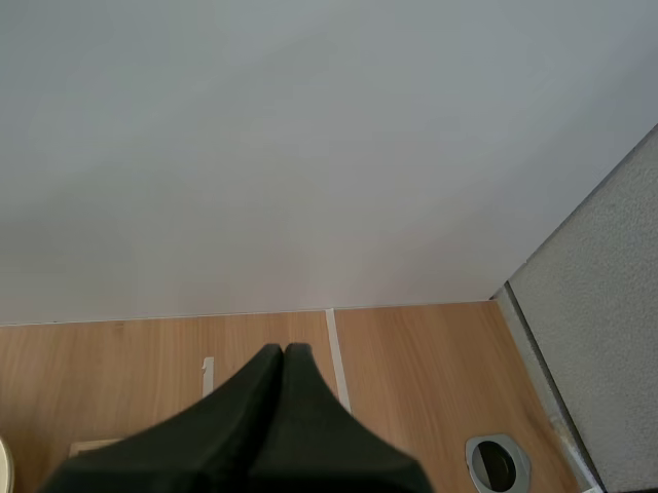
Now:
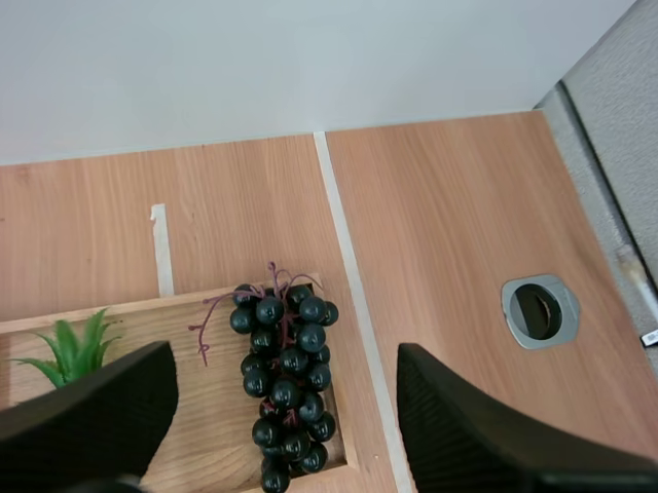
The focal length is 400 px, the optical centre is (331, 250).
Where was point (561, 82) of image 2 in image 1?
[508, 283]
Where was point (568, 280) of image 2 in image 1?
[520, 440]
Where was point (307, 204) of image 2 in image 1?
[317, 365]
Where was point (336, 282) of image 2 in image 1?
hidden
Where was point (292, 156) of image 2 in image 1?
[309, 327]
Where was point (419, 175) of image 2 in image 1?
[402, 346]
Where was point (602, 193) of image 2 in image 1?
[542, 370]
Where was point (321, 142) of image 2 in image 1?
[330, 317]
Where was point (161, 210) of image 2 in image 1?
[211, 361]
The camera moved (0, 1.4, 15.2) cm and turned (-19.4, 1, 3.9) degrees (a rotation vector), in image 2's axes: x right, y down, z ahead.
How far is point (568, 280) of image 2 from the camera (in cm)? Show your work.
Match in image 1: (520, 440)
Lens distortion: small
Without the rotation = (520, 440) rotated by (19.4, -1, -3.9) degrees = (502, 280)
Parallax in x = 502 - 568 = -66 px
Pixels from centre = 502 - 331 = 171 px
Depth = (focal length × move right - pixels from centre × move ahead) / parallax = (400 × 0 - 171 × 15.2) / (-66) = (0 - 2599.2) / (-66) = -2599.2 / (-66) = 39.4 cm
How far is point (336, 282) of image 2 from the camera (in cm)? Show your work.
Match in image 1: hidden, so can't triangulate
Depth ≈ 36.6 cm
